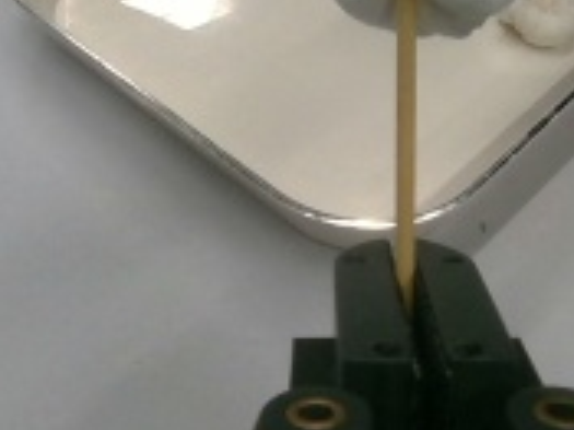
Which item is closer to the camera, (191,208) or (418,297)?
(418,297)

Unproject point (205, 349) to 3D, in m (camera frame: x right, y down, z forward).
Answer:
(-0.017, 0.028, 0.147)

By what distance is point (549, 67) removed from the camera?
0.650 feet

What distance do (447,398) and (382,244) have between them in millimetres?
36

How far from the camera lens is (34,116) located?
190 millimetres

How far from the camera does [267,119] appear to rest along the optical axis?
0.187m

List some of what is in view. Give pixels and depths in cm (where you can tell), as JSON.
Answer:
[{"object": "cream square tray", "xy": [270, 64], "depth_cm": 20.0}, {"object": "thin wooden skewer", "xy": [405, 146]}]

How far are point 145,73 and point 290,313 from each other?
84 mm

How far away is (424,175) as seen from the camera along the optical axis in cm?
17.4

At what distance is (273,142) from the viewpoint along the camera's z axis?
181 millimetres

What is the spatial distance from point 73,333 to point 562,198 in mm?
118

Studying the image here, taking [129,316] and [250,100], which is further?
[250,100]

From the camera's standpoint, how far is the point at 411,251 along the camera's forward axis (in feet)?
0.321

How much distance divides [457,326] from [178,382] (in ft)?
0.255

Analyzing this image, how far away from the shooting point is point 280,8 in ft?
0.704

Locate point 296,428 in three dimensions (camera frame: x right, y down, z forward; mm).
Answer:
(1, 20, 66)

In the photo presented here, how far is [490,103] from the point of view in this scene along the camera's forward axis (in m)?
0.189

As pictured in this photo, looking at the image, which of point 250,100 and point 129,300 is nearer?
point 129,300
